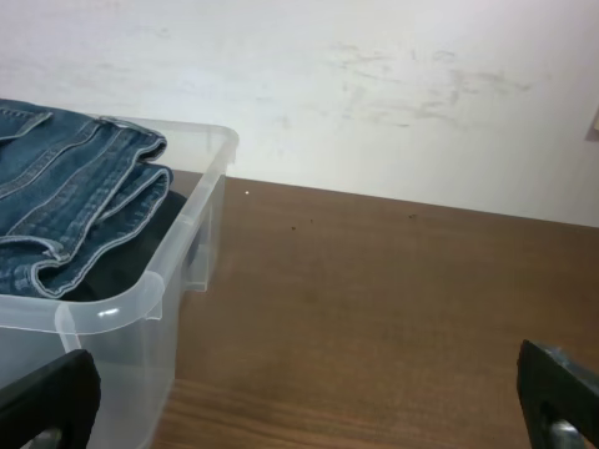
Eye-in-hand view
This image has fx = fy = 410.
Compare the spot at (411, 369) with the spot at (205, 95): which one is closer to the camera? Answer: the spot at (411, 369)
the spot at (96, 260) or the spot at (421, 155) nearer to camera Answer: the spot at (96, 260)
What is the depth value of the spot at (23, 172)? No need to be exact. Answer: ~288 mm
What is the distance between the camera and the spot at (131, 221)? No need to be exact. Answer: ~285 mm
